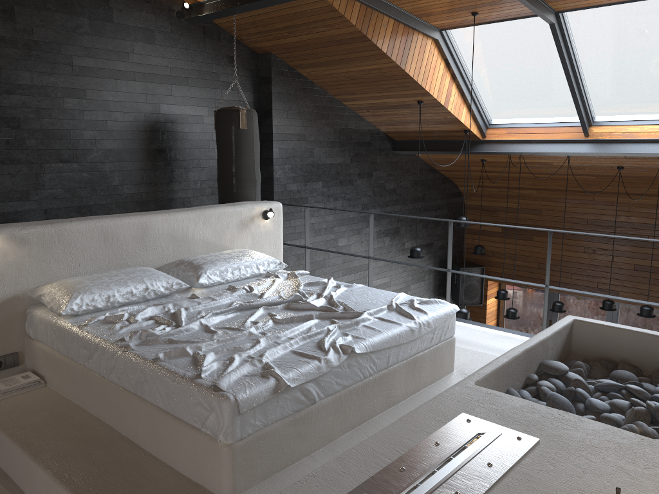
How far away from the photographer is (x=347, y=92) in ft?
23.1

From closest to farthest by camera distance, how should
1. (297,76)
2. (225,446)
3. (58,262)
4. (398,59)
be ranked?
(225,446) < (58,262) < (398,59) < (297,76)

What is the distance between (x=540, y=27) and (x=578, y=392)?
445 centimetres

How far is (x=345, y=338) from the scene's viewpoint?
2857 mm

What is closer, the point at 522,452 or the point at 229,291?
the point at 522,452

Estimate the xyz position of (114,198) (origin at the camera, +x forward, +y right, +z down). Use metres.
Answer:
(5.41, -2.04, -0.45)

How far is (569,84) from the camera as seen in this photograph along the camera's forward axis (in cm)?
611

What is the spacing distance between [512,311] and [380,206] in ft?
7.69

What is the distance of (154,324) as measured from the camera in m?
3.12

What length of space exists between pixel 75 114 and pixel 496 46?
4462mm

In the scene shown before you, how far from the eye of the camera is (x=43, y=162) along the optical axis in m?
4.88

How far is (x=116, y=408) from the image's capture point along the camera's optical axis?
2792 mm

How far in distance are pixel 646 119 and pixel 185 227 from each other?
5.15 m

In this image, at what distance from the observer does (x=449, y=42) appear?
6.55 m

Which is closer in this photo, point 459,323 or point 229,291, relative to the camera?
point 229,291

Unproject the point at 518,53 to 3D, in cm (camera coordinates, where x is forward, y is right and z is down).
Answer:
(634, 210, -214)

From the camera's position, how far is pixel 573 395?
2.77 m

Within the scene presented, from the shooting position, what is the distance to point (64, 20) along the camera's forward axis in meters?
4.88

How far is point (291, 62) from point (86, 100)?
2419 mm

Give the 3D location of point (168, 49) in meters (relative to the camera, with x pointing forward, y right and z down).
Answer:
(5.68, -1.60, -1.96)

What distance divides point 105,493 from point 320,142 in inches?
216

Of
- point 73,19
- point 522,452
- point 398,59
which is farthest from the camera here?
point 398,59

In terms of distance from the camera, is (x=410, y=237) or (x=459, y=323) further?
(x=410, y=237)
